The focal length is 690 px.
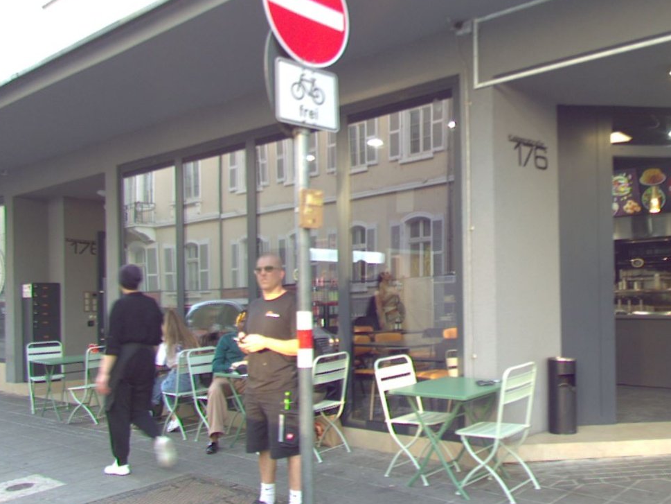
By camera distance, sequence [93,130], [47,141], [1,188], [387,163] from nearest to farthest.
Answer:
[93,130] < [47,141] < [1,188] < [387,163]

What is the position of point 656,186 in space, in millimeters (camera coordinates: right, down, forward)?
(4647, -950, 9461)

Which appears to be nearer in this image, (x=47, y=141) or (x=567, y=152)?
(x=567, y=152)

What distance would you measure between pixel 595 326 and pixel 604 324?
0.07m

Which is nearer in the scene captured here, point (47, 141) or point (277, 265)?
point (277, 265)

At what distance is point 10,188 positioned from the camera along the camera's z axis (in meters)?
12.1

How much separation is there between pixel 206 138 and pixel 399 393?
11.7 feet

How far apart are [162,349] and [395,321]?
109 inches

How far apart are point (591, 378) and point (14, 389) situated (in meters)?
9.47

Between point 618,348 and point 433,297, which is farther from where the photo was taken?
point 433,297

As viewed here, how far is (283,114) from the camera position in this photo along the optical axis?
12.3 feet

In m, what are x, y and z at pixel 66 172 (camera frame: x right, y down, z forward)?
(-3.68, -1.06, 10.62)

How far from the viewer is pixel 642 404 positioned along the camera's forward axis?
257 inches

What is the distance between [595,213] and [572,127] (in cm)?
77

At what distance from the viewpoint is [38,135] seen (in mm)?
9824

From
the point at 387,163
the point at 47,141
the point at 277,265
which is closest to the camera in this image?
the point at 277,265

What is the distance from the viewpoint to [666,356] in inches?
312

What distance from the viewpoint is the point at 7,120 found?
9082 mm

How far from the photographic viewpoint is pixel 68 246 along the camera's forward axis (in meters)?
12.1

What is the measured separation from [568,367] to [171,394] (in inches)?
131

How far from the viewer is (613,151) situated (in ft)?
19.2

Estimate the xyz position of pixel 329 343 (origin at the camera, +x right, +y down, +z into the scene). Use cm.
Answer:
(-2, 47, 369)

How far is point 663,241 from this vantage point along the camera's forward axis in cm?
1047
